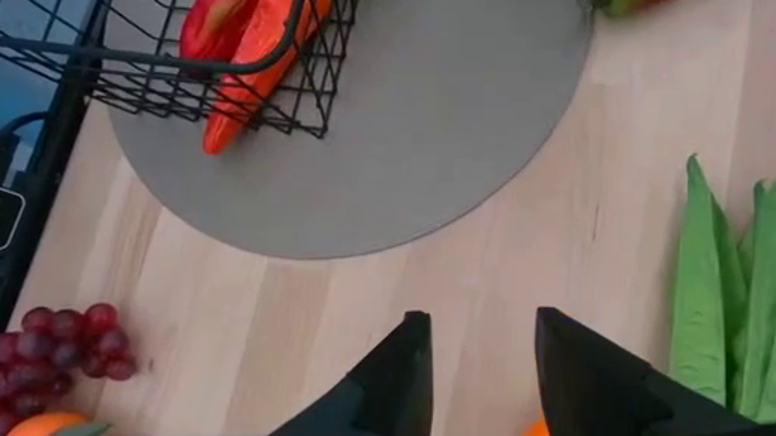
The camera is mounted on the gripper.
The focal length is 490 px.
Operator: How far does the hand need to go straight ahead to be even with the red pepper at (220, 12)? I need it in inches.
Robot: ~11.0 in
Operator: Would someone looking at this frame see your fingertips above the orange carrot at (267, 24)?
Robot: no
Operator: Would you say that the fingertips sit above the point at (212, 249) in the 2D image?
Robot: no
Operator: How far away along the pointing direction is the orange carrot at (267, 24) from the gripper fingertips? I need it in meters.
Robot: ~0.262 m
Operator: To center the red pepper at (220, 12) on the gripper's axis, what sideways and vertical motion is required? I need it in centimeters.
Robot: left 16.0 cm / up 9.8 cm
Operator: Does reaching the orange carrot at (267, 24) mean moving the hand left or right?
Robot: left
